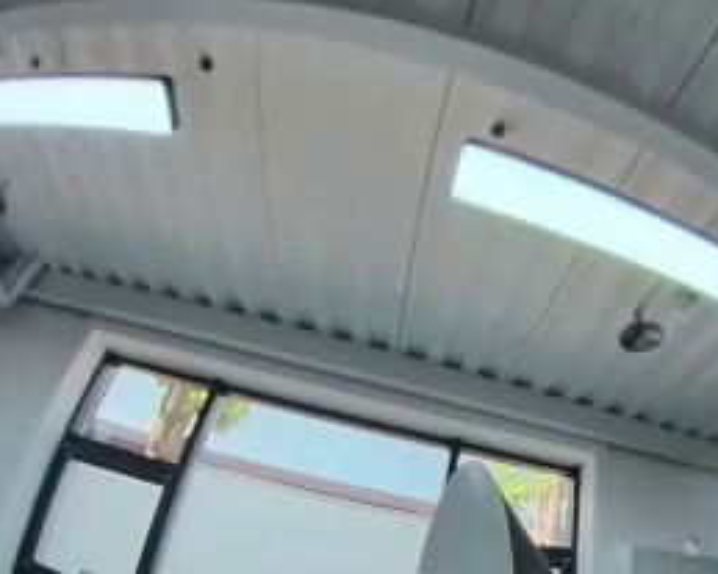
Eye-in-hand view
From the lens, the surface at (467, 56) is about 4.0 feet away.
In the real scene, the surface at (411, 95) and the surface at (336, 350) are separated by 5.2 feet, point to point.
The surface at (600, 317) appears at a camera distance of 6.3 feet.
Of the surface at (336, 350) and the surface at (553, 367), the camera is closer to the surface at (553, 367).
